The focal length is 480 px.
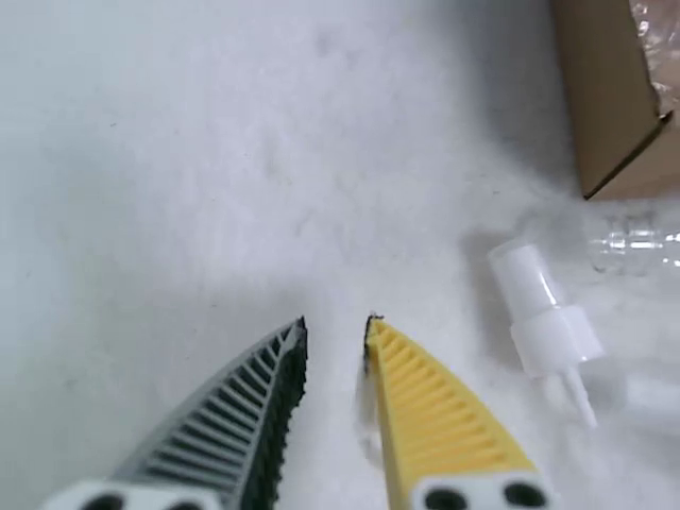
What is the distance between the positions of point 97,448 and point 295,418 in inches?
2.74

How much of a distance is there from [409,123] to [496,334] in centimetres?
8.4

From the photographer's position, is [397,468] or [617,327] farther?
[617,327]

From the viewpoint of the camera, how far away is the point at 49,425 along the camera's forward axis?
0.169m

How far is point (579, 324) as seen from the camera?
15.0 centimetres

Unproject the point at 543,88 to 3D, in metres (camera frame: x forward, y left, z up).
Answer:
(0.179, -0.075, 0.062)

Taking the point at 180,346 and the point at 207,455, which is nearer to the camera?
the point at 207,455

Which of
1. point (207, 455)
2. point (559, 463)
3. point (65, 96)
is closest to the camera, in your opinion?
point (207, 455)

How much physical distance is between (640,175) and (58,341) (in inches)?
7.99

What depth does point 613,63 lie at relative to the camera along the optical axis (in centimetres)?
13.7

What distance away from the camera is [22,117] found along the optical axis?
20.6 cm

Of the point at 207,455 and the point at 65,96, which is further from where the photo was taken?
the point at 65,96

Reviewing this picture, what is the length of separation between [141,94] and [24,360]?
0.114 meters

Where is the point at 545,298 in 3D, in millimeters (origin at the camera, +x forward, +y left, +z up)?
(157, -66, -14)

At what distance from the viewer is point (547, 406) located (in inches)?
5.93

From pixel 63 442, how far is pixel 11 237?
8.4 centimetres

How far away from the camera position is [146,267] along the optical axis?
0.592 ft

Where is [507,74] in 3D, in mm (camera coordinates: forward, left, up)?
(183, -62, 69)

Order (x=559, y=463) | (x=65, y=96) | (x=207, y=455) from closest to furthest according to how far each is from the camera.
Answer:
(x=207, y=455), (x=559, y=463), (x=65, y=96)

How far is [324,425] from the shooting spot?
0.517 ft

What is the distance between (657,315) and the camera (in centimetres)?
15.3

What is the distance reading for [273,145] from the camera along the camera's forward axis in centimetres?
18.7

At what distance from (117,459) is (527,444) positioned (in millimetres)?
135
